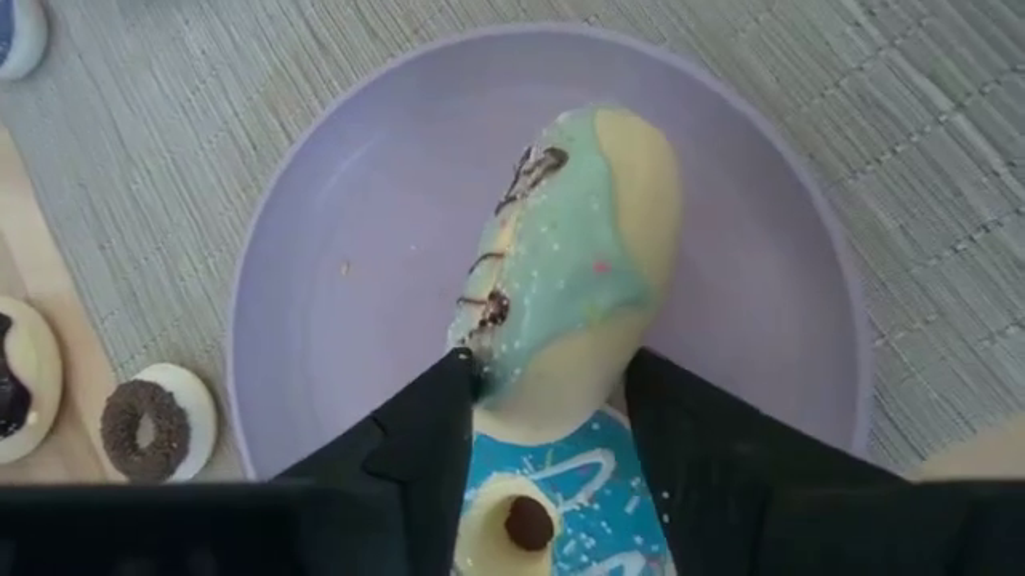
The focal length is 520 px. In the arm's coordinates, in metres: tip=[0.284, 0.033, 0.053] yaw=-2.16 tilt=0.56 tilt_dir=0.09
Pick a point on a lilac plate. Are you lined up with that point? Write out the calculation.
Lilac plate: pixel (389, 184)
Spot straight below the gripper: (561, 379)
Error right in the image: about -0.079 m
Error up in the image: about 0.063 m
Image right, in the arm's axes = (cos(yaw), sin(yaw)) = (cos(-2.16), sin(-2.16)) = (-0.556, -0.831)
Image up, in the arm's axes = (-sin(yaw), cos(yaw)) = (0.831, -0.556)
Move = error right * image right + error up * image up = -0.079 * (-0.556, -0.831) + 0.063 * (0.831, -0.556) = (0.096, 0.031) m
Target = tip + move = (0.284, 0.033) + (0.096, 0.031) = (0.380, 0.064) m
Distance to move = sqrt(0.096^2 + 0.031^2) = 0.101 m
Lined up (within 0.02 m)? 0.101 >= 0.02, so no
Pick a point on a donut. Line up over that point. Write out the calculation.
Donut: pixel (162, 402)
Spot straight below the gripper: (561, 379)
Error right in the image: about -0.178 m
Error up in the image: about -0.020 m
Image right, in the arm's axes = (cos(yaw), sin(yaw)) = (cos(-2.16), sin(-2.16)) = (-0.556, -0.831)
Image up, in the arm's axes = (-sin(yaw), cos(yaw)) = (0.831, -0.556)
Move = error right * image right + error up * image up = -0.178 * (-0.556, -0.831) + (-0.020) * (0.831, -0.556) = (0.082, 0.159) m
Target = tip + move = (0.284, 0.033) + (0.082, 0.159) = (0.366, 0.192) m
Distance to move = sqrt(0.082^2 + 0.159^2) = 0.179 m
Lined up to begin with (within 0.02 m)? 0.179 >= 0.02, so no
